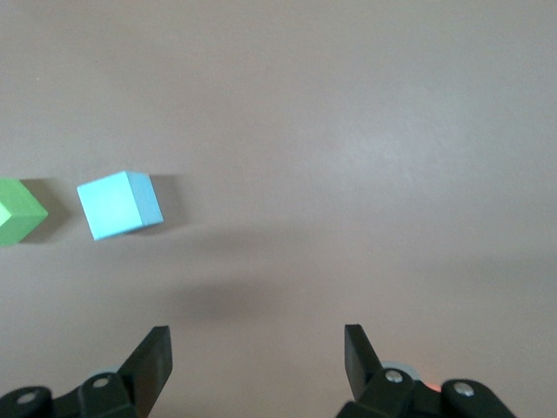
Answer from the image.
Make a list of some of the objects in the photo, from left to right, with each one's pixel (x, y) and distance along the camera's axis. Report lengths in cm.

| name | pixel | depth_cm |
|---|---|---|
| green cube | [20, 212] | 38.3 |
| light blue cube | [122, 202] | 35.8 |

